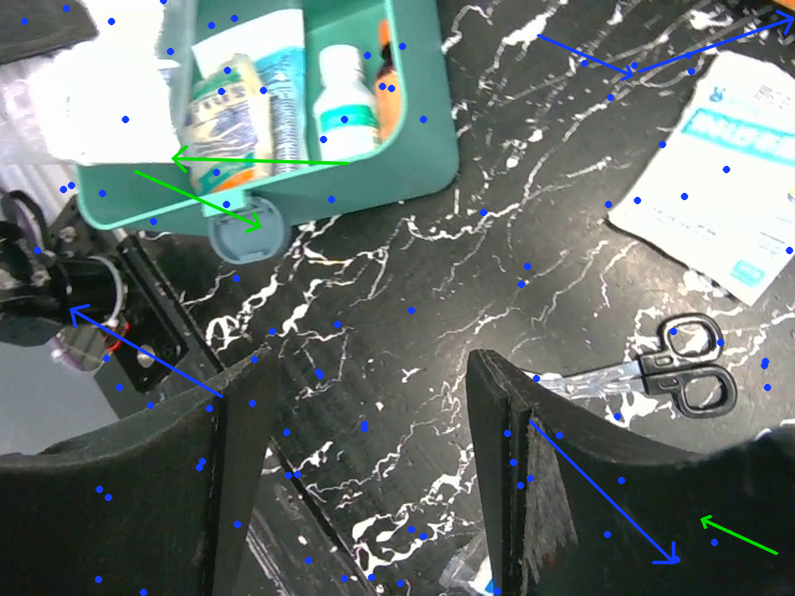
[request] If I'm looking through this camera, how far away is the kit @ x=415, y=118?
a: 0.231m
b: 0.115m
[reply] a
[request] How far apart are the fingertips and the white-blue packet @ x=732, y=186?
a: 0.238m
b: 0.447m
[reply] a
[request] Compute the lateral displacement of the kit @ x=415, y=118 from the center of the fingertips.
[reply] Right by 0.018m
